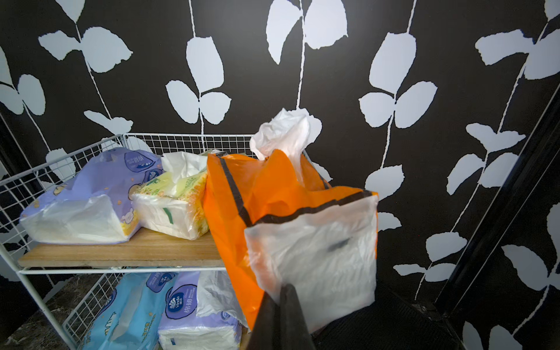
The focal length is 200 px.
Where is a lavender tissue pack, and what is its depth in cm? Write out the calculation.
Pixel: (84, 212)
Opposite edges: (78, 173), (126, 240)
Size in pixels = √((126 - 78)² + (240 - 173)²) = 82 px
True size ≈ 8.0 cm
Depth = focal length × true size / size in pixels = 200 × 8.0 / 82 = 19.5 cm
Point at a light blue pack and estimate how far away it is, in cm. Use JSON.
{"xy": [129, 317], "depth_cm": 26.2}
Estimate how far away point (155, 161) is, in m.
0.286
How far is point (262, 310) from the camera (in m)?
0.073
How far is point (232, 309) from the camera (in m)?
0.248
